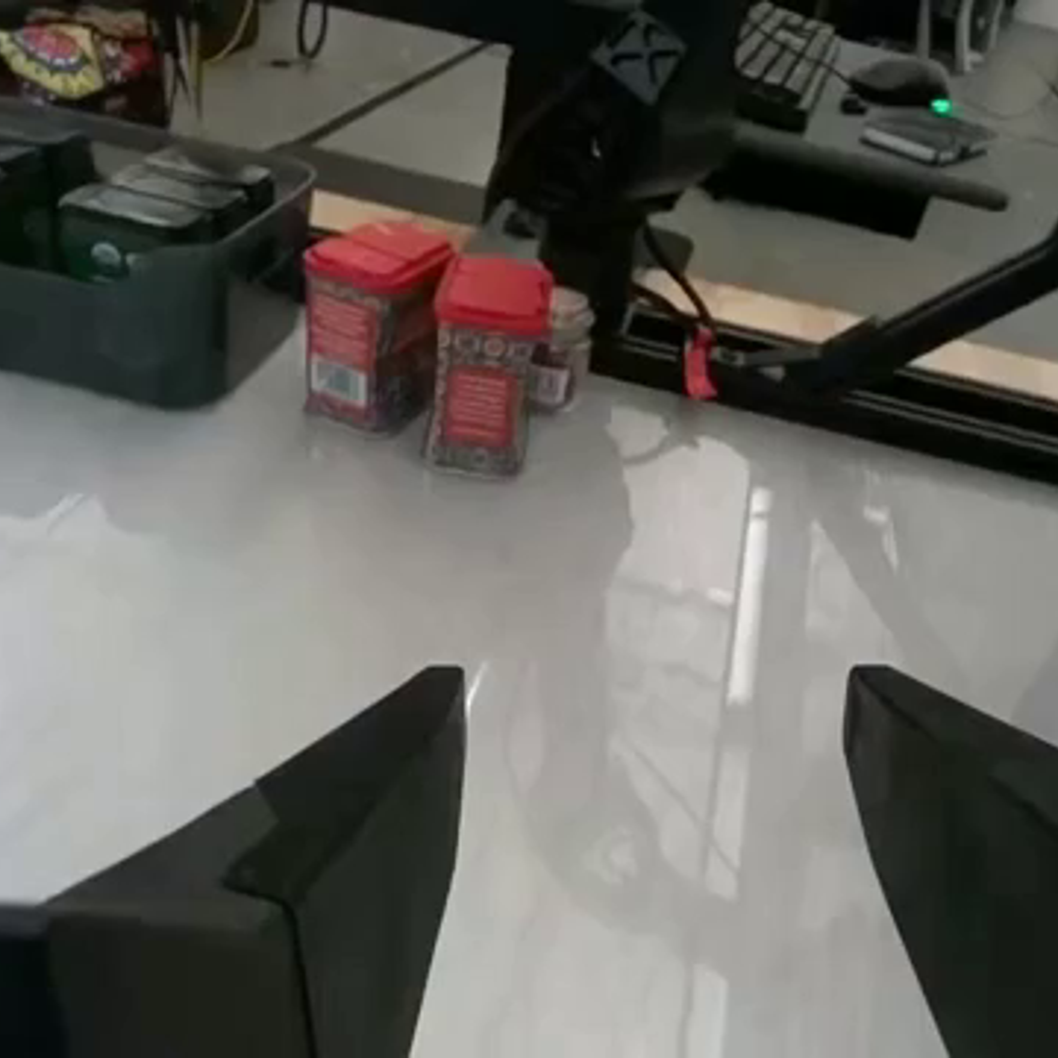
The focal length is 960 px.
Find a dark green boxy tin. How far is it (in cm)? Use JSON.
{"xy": [124, 221], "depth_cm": 39.9}
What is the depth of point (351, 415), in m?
0.448
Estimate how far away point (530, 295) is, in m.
0.415
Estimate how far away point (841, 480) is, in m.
0.489
